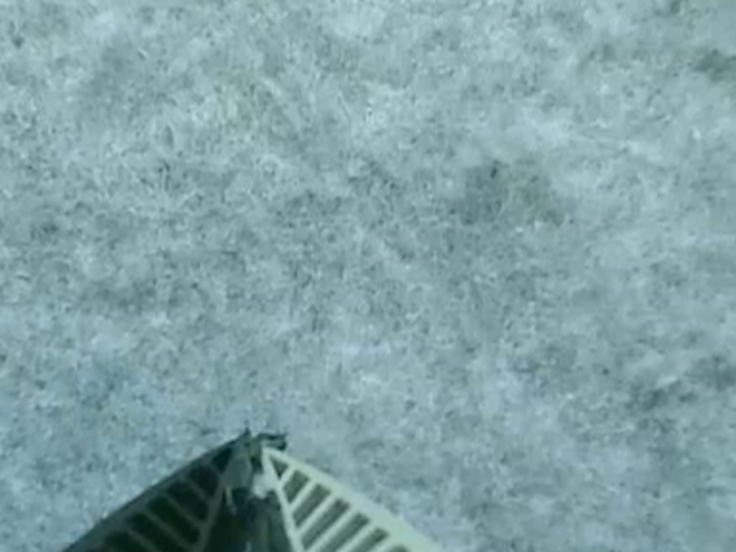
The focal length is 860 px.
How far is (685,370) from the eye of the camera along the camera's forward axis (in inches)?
5.63

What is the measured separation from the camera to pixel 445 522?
13.7 cm

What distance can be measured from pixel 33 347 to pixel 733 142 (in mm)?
121

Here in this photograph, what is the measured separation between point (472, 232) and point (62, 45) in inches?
3.02

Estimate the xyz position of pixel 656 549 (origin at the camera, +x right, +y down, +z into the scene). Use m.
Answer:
(0.045, 0.043, 0.138)

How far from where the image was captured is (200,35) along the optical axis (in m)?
0.149

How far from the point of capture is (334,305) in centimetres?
14.2

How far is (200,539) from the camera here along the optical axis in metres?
0.104

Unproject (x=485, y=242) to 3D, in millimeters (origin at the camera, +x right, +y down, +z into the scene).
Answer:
(19, -5, 145)

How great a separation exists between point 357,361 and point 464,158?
0.039m

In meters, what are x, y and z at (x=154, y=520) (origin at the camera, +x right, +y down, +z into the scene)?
(-0.027, 0.031, 0.105)

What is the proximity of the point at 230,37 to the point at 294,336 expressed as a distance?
5.2 centimetres

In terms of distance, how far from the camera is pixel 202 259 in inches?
5.60

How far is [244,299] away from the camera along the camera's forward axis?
0.142 meters

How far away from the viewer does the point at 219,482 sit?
11.8cm

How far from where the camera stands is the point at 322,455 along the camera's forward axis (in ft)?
0.453

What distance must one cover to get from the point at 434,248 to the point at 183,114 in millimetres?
48

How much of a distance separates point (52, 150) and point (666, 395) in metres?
0.109
